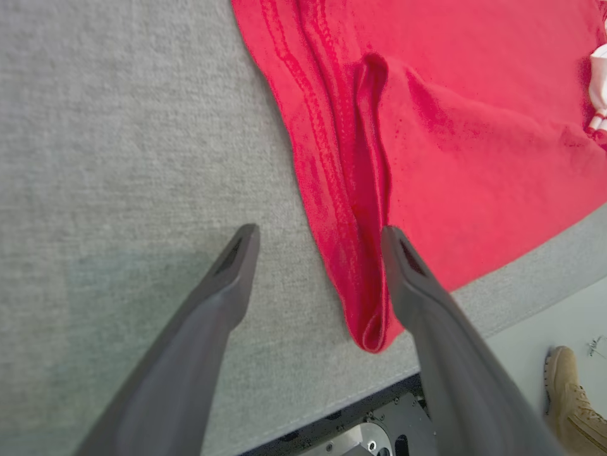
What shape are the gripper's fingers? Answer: Long and narrow with blunt tips
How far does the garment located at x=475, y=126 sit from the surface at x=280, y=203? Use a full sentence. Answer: As the crow flies, the surface at x=280, y=203 to the garment located at x=475, y=126 is 12.0 cm.
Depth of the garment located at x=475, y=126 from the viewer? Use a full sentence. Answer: In this image, the depth of the garment located at x=475, y=126 is roughly 16.1 cm.
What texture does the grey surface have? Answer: A woven, fabric-like texture
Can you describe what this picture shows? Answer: A gripper with two dark fingers is held over a red piece of clothing lying on a grey fabric-covered surface, with a tan boot on the floor at the lower right.
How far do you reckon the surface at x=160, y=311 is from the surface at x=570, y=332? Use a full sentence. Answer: As the crow flies, the surface at x=160, y=311 to the surface at x=570, y=332 is 139.4 cm.
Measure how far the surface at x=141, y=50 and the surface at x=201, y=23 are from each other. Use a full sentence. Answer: The segment joining the surface at x=141, y=50 and the surface at x=201, y=23 has a length of 2.3 cm.
